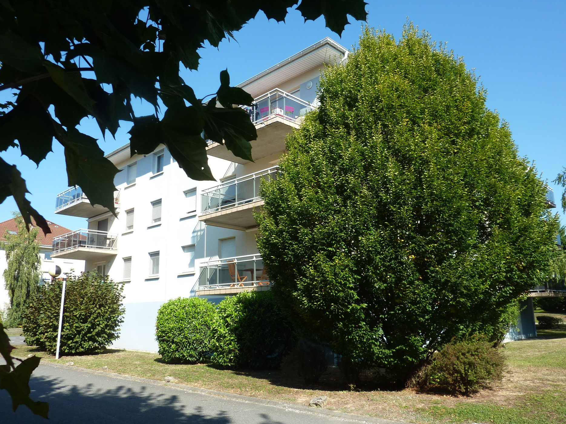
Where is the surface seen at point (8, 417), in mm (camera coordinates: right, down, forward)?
(-4628, 3476, 7628)

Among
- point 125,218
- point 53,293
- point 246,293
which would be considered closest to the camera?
point 246,293

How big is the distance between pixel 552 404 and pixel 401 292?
117 inches

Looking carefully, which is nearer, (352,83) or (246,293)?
(352,83)

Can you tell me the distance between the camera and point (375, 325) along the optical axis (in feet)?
29.6

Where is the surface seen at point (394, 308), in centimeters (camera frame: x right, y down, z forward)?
(217, 188, 879)

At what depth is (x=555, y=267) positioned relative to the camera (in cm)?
2338

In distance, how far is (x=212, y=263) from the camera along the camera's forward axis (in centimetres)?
1822

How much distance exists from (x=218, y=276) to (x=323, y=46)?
9241 millimetres

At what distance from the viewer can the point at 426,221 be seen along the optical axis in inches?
345

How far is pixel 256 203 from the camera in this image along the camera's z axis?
15.7m

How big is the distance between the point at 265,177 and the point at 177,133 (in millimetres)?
14987

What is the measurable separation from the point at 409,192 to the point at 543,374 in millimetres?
6051

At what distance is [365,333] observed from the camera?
8.69 metres

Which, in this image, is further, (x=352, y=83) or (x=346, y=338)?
(x=352, y=83)

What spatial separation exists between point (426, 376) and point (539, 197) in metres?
4.71

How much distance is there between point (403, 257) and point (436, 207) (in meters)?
1.15

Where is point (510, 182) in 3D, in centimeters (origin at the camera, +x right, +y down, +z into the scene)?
(488, -63, 962)

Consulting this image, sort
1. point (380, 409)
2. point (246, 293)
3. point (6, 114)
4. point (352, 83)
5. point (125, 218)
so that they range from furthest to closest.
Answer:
point (125, 218)
point (246, 293)
point (352, 83)
point (380, 409)
point (6, 114)

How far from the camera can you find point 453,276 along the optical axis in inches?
325

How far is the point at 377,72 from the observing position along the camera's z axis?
33.5 ft

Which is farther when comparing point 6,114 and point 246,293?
point 246,293

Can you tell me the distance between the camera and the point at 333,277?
8618 mm
